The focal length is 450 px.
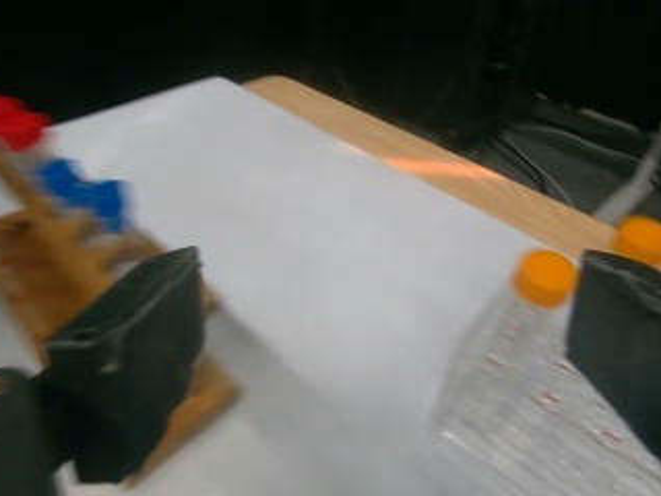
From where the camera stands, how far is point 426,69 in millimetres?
1474

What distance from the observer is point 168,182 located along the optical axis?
0.41 meters

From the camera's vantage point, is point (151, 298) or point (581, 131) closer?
point (151, 298)

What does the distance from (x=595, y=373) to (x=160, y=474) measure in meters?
0.21

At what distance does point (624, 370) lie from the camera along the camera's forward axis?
0.07m

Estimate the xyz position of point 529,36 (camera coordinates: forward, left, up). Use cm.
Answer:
(136.8, -61.8, 65.6)

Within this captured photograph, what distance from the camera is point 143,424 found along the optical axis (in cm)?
6.8

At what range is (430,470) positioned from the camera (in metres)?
0.22

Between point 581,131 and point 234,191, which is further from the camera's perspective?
point 581,131

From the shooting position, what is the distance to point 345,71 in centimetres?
157.1

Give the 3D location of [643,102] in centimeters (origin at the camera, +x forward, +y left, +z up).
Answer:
(178.3, -127.4, 59.3)

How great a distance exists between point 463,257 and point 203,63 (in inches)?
48.59

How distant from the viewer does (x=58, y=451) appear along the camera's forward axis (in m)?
0.06

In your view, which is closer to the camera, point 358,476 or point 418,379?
point 358,476

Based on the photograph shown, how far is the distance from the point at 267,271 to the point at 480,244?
167mm

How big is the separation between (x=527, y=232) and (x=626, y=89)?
1.86 metres

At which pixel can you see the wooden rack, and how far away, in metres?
(58, 257), 0.218 metres

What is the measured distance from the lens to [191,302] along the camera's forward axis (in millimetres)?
84
